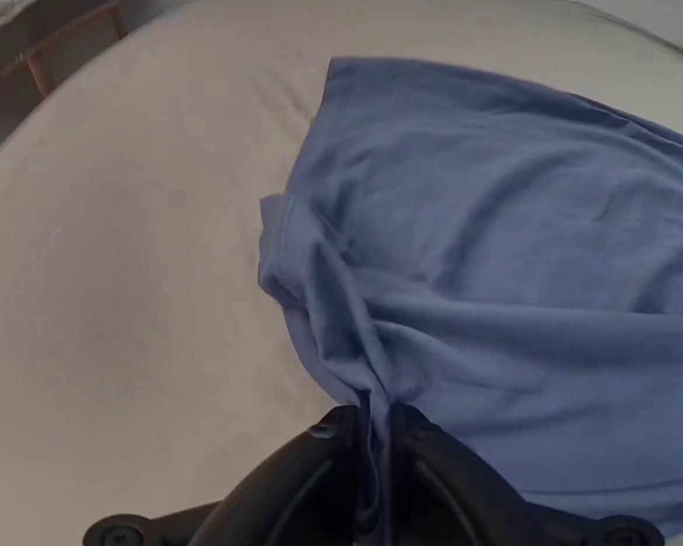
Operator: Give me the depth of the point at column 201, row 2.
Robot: 26.9 in
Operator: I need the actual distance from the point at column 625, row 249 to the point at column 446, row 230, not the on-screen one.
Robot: 4.8 in
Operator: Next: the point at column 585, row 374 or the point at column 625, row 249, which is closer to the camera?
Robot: the point at column 585, row 374
